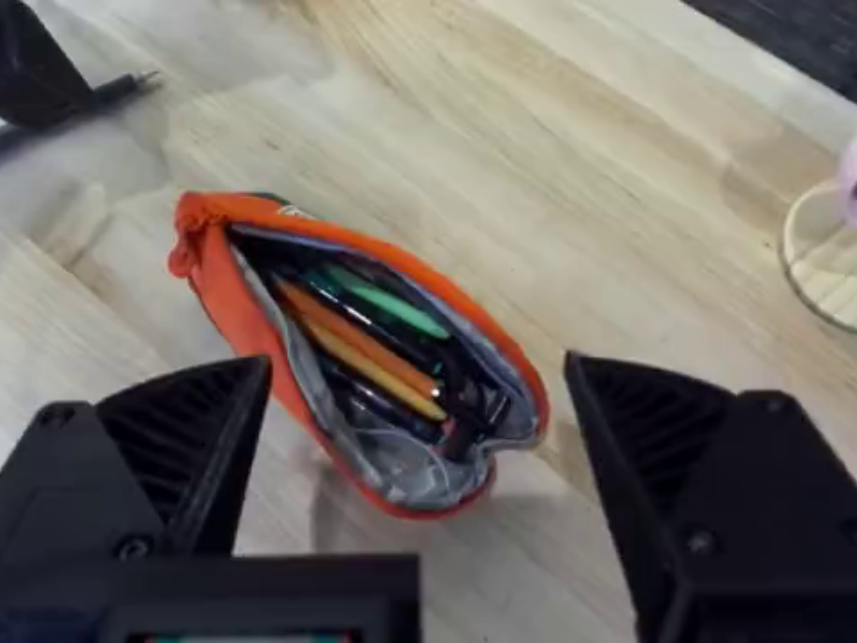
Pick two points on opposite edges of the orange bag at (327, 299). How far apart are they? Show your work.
Actual size ≈ 20.2 cm
Opposite edges: (228, 193), (494, 477)
Size in pixels = √((494 - 228)² + (477 - 193)²) = 389 px
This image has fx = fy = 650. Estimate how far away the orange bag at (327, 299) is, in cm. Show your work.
Depth = focal length × actual size / size in pixels = 650 × 20.2 / 389 = 33.8 cm
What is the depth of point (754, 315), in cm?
38.9
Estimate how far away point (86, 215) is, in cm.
42.1
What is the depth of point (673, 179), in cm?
41.5
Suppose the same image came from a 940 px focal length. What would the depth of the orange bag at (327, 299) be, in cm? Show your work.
Depth = focal length × actual size / size in pixels = 940 × 20.2 / 389 = 48.8 cm
